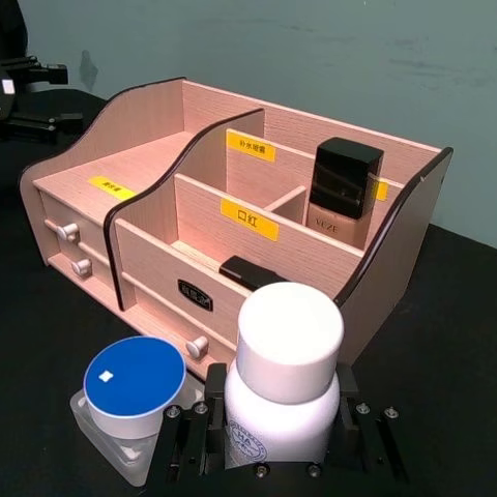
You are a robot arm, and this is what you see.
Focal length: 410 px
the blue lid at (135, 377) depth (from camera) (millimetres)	219
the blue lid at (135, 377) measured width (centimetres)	5
